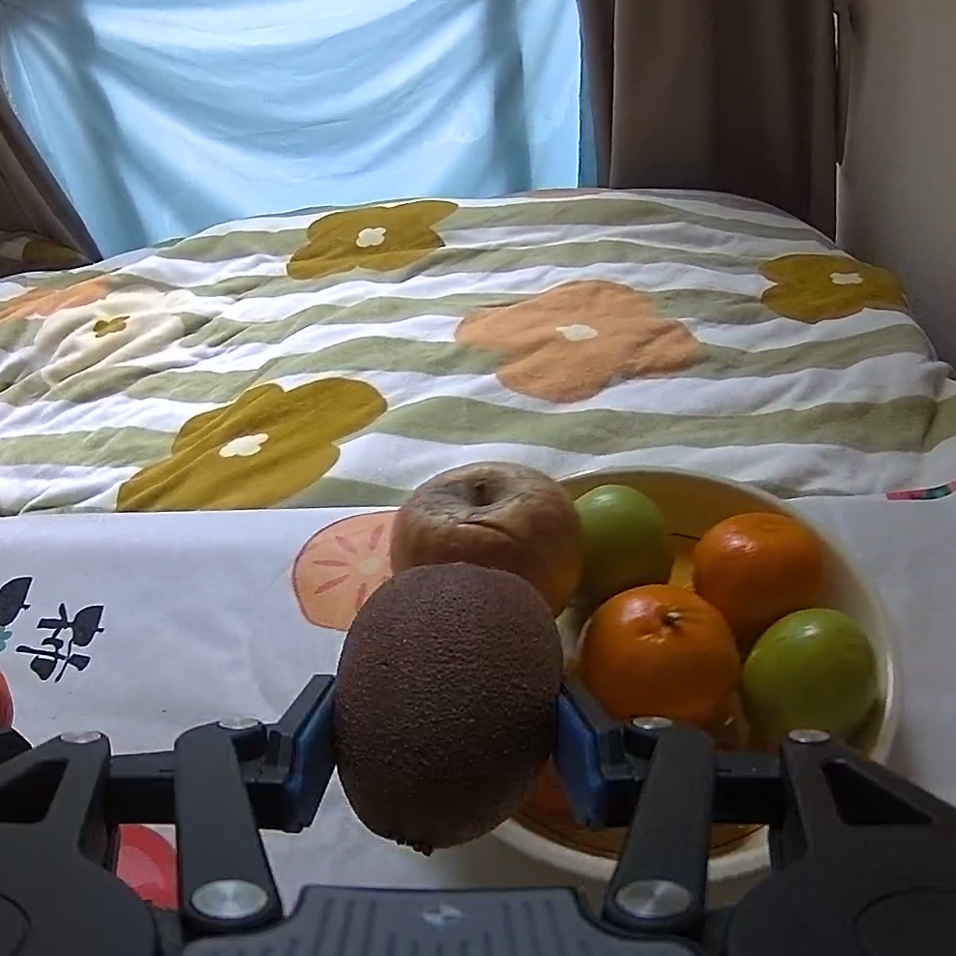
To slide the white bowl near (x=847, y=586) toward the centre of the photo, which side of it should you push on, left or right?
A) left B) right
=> B
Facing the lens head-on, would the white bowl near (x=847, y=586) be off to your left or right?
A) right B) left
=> B
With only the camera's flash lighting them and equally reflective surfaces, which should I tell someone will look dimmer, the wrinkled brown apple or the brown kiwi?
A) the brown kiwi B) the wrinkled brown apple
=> B
